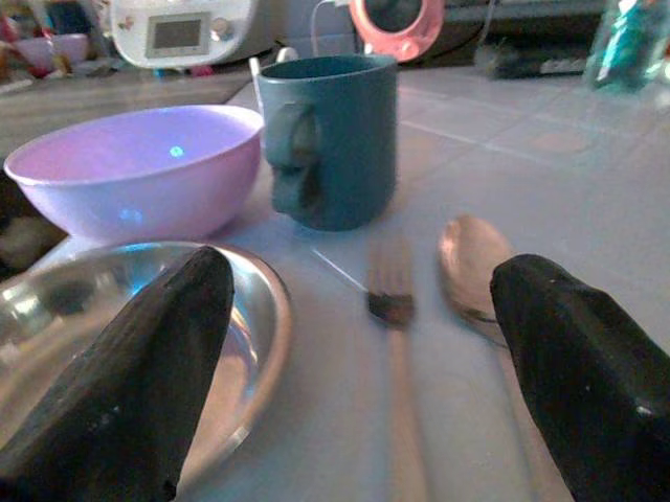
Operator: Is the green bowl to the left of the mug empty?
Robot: The bowl to the left of the mug is light purple, not green, and no contents can be seen in it.
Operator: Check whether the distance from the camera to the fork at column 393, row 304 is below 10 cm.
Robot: no
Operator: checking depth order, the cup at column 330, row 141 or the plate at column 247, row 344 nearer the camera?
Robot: In the depth comparison of the cup at column 330, row 141 and the plate at column 247, row 344, the closer one is the plate.
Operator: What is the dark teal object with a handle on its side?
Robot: It is a mug.
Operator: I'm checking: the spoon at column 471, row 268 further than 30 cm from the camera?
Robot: no
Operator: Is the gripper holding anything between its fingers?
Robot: No, the two black fingers are open with nothing held between them.
